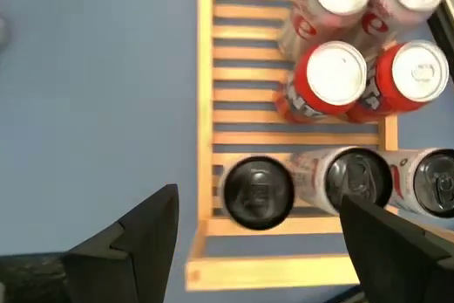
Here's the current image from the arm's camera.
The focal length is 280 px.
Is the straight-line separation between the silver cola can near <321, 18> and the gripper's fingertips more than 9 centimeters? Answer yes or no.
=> yes
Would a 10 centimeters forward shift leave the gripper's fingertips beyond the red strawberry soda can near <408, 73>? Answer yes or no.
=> no
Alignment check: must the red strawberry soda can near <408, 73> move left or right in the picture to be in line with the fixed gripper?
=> left
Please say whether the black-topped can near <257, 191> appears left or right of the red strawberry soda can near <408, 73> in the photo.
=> left
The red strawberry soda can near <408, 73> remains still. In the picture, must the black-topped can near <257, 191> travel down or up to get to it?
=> up
